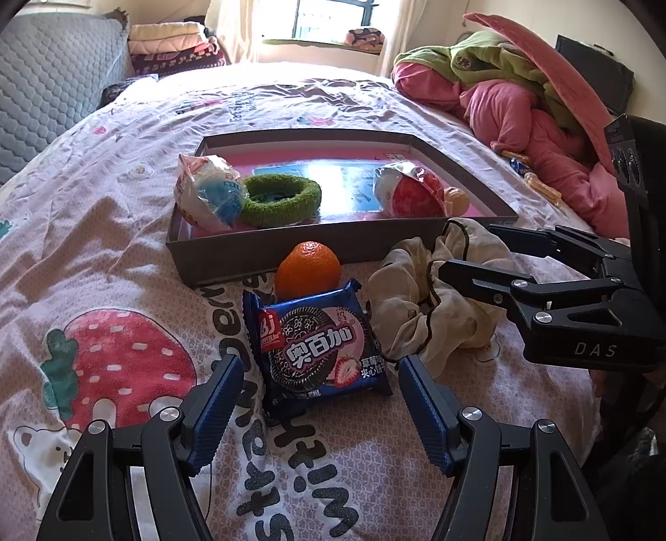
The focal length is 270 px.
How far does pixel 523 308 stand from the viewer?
0.304 feet

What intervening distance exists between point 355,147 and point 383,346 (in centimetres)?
30.7

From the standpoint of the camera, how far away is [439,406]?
0.249 ft

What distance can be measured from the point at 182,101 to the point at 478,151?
2.218 ft

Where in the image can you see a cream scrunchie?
[425, 306]

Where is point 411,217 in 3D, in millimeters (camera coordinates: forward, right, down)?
(202, 60, -41)

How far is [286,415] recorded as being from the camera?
0.115 metres

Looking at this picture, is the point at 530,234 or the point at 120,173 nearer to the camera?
the point at 530,234

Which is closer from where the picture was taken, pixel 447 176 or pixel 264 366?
pixel 264 366

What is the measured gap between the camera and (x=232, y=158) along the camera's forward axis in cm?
30.5

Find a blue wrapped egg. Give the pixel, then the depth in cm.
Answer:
(207, 194), 15.7 cm

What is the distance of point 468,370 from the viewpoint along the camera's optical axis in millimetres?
152

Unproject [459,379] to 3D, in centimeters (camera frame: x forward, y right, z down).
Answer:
(14.7, 7.9, 6.6)

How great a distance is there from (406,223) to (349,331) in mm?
93

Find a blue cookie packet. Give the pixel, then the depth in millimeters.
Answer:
[319,350], 126 millimeters

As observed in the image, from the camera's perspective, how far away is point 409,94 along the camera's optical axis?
84.5 cm

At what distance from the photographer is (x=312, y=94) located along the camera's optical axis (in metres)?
0.608

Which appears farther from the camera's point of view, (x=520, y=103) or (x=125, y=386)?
(x=520, y=103)

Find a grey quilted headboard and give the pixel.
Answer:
(30,101)

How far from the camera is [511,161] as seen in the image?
533 mm

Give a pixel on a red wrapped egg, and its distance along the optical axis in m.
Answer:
(411,193), 0.195 m

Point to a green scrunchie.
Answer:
(281, 200)

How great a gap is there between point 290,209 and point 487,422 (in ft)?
0.590
